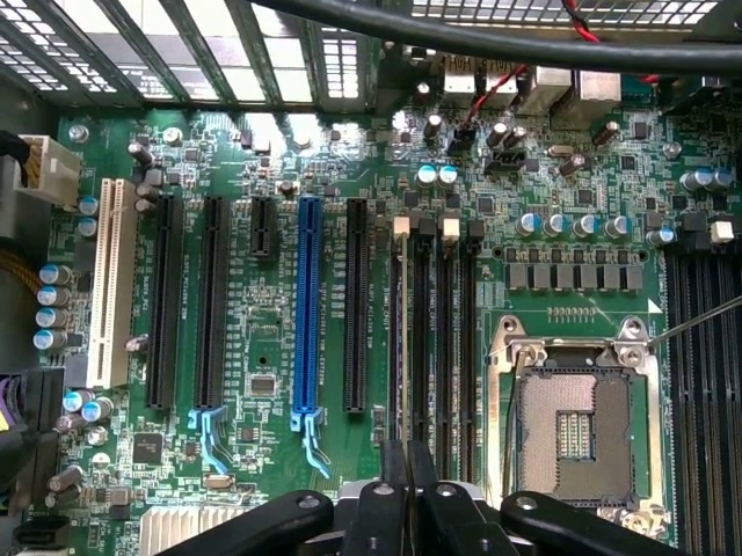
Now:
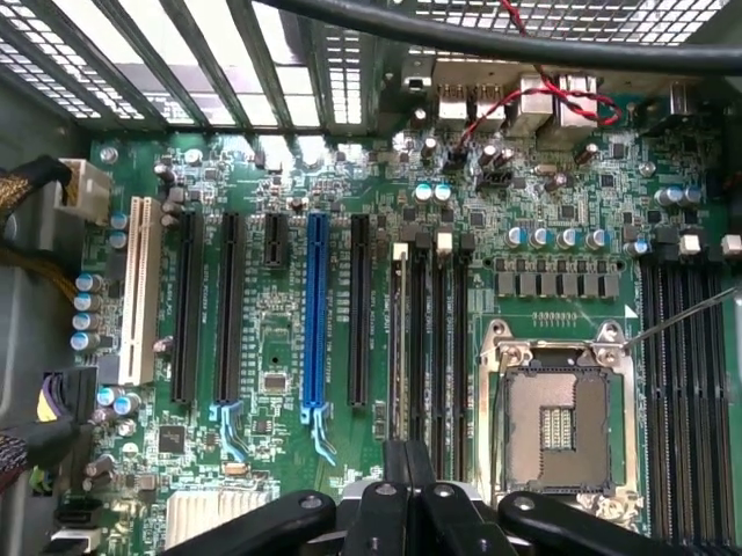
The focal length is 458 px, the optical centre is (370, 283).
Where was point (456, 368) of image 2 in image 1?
[463, 369]
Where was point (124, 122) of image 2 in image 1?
[95, 96]
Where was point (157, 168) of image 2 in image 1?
[131, 147]
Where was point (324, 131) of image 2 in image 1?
[317, 108]
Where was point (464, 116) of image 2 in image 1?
[472, 90]
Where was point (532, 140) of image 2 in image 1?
[546, 119]
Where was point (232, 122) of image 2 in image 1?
[215, 97]
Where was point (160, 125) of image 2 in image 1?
[136, 101]
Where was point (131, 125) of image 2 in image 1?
[103, 100]
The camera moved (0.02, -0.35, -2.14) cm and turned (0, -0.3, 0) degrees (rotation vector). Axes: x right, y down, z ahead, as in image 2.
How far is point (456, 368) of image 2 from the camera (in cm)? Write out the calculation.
Match in image 1: (463, 369)
Lens distortion: small
Corrected for the turn = (463, 369) rotated by (0, 0.3, 0) degrees = (465, 369)
Shift in x = 465 − 456 = 9 px, too small to triangulate
Depth ≈ 21.9 cm
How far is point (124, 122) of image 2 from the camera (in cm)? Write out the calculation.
Match in image 1: (95, 96)
Lens distortion: small
Corrected for the turn = (95, 96) rotated by (0, 0.3, 0) degrees = (98, 97)
Shift in x = 98 − 124 = -26 px
Pixels from centre = 98 − 370 = -272 px
Depth = (focal length × move right − pixels from centre × move ahead) / shift = (458 × 0.02 − (-272) × (-2.14)) / (-26) = (9.16 − 582.08) / (-26) = -572.92 / (-26) = 22.0 cm
